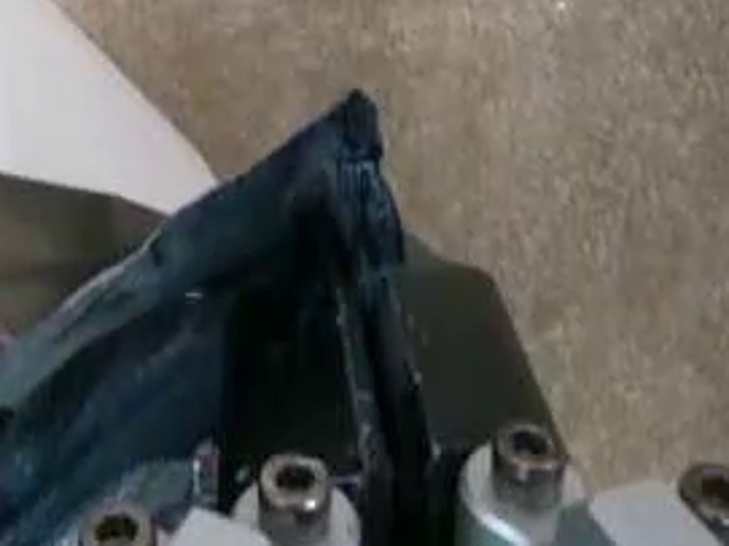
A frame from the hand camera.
Q: Is the surface at (474, 254) or is the surface at (461, 498) the farther one from the camera?
A: The surface at (474, 254)
Q: I'd like to know the distance between the surface at (679, 286) and the surface at (708, 143). I need it in cm.
A: 3.5 cm
Q: the camera and the surface at (361, 1) more than 20 cm apart? Write 1 for yes and 0 for no.
A: 1
Q: what is distance of the surface at (708, 143) to the camera
I need it in cm.
A: 28.2 cm
Q: Is the surface at (679, 286) more than 60 cm from where the picture was taken? Write 1 for yes and 0 for no.
A: 0
Q: How far is the surface at (219, 12) from where the picture was taken? I need it in cm.
A: 35.7 cm
